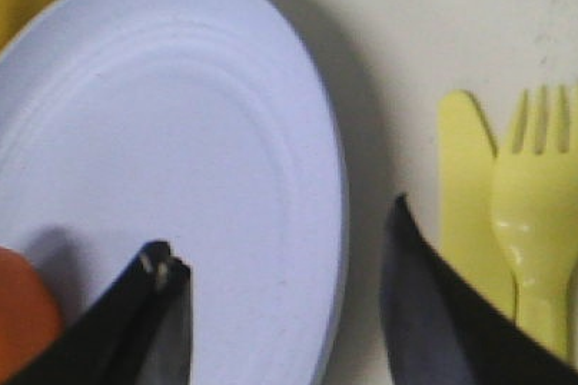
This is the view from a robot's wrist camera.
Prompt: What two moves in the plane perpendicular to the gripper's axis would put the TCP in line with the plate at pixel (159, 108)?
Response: left 49 millimetres; down 38 millimetres

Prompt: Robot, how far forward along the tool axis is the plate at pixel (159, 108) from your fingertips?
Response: approx. 176 millimetres

